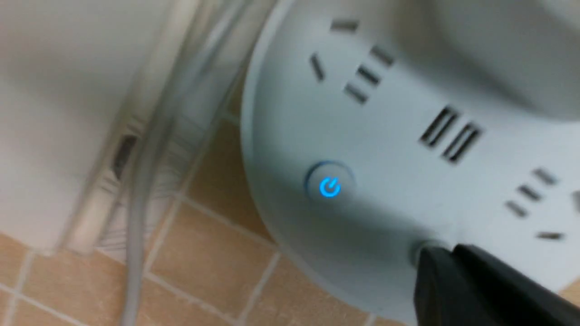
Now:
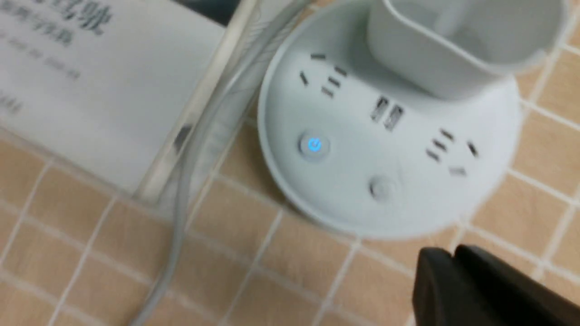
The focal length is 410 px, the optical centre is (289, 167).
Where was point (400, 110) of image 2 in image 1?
[476, 132]
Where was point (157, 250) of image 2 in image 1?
[106, 296]
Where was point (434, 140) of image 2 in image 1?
[523, 186]
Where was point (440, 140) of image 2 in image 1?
[533, 186]
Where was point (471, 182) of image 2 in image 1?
[568, 252]
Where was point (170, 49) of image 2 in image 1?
[93, 13]
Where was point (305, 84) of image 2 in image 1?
[319, 77]
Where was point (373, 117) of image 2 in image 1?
[428, 141]
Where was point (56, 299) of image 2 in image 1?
out of view
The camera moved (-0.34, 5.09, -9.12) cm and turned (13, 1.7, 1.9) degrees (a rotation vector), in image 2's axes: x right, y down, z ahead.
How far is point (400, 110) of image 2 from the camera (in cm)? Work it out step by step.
Same point in image 1: (476, 132)
Lens distortion: small
Corrected for the turn = (476, 132) rotated by (-13, -1.7, -1.9) degrees = (463, 219)
Disparity in y = 219 - 110 = 109 px
Pixels from centre = 219 - 167 = 52 px
Depth = (focal length * move down - pixels from centre * move ahead) / disparity = (410 * 5.09 - 52 * (-9.12)) / 109 = (2086.9 - (-474.24)) / 109 = 2561.14 / 109 = 23.5 cm
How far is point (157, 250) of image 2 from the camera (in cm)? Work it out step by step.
Same point in image 1: (106, 296)
Lens distortion: small
Corrected for the turn = (106, 296) rotated by (-13, -1.7, -1.9) degrees = (77, 418)
Disparity in y = 418 - 250 = 168 px
Pixels from centre = 418 - 167 = 251 px
Depth = (focal length * move down - pixels from centre * move ahead) / disparity = (410 * 5.09 - 251 * (-9.12)) / 168 = (2086.9 - (-2289.12)) / 168 = 4376.02 / 168 = 26.0 cm
